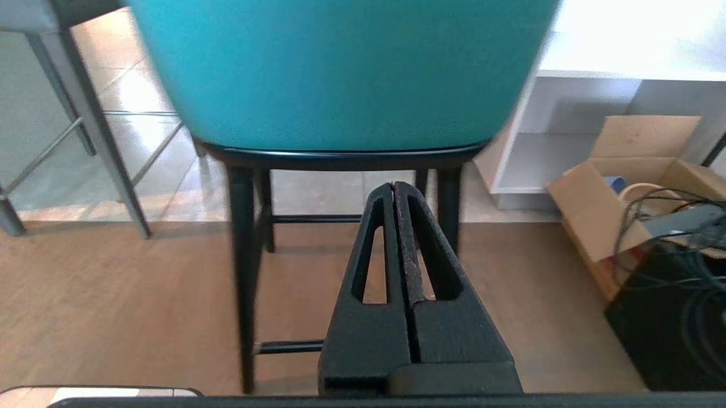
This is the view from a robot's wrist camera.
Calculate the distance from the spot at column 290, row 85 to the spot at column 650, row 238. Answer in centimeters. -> 82.3
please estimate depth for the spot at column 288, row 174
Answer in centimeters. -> 127.2
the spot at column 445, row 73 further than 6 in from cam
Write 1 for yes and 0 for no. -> 1
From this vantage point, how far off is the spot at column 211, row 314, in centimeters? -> 84.4
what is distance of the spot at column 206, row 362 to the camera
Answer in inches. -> 29.9
